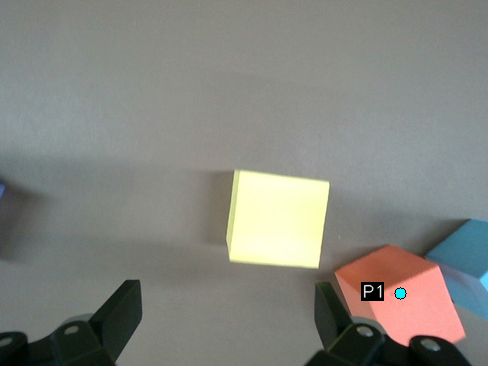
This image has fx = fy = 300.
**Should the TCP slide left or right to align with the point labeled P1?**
right

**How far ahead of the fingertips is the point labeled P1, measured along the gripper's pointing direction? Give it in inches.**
1.8

